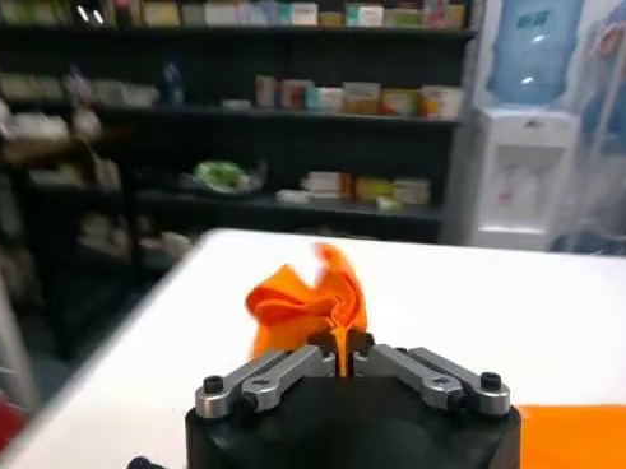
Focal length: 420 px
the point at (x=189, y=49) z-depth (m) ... 1.87
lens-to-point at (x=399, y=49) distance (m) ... 1.74
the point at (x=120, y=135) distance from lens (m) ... 1.65
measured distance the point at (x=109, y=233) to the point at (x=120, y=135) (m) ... 0.67
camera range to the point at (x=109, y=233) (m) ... 2.13
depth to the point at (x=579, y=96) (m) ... 1.67
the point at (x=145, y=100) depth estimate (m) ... 1.84
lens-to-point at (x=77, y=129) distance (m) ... 1.60
